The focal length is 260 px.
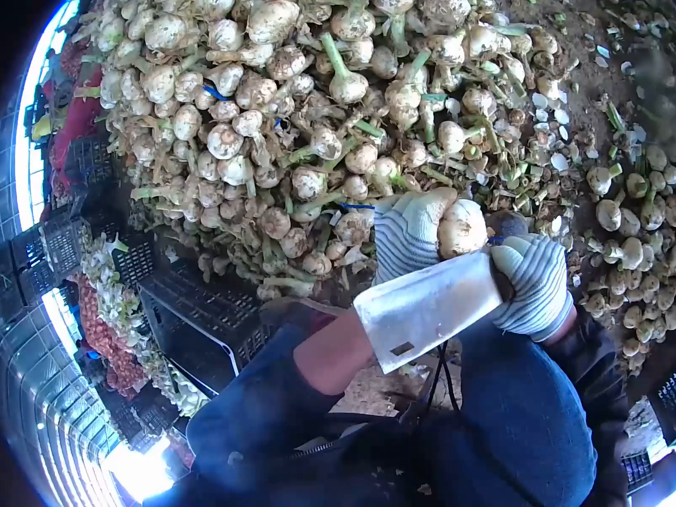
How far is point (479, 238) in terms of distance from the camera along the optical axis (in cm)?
19.0

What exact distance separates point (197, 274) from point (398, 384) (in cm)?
70.4

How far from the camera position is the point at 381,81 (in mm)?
374

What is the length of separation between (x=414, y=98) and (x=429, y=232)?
26.0cm

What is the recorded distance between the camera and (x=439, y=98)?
34.8 cm

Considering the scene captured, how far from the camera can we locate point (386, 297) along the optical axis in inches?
6.08

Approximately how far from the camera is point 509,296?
0.187 m

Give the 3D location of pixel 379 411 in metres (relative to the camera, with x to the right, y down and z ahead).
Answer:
(0.122, 0.525, 0.741)

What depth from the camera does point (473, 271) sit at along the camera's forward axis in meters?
0.186

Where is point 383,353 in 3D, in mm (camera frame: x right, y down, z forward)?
(26, 60, 145)

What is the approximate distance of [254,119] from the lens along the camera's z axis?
11.76 inches

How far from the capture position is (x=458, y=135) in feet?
1.150

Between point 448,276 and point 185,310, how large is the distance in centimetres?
63.5

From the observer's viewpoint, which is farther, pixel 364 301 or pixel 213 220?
pixel 213 220

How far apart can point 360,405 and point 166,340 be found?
2.410 ft

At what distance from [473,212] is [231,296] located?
2.178ft

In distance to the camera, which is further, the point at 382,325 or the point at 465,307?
the point at 465,307

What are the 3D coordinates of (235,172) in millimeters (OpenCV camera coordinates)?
(-152, -118, 348)

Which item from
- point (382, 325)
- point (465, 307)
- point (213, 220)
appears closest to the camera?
point (382, 325)

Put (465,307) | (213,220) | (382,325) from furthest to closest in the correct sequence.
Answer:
(213,220), (465,307), (382,325)

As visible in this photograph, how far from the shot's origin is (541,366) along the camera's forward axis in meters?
0.168

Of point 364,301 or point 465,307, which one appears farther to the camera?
point 465,307

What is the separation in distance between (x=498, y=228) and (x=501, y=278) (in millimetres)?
220
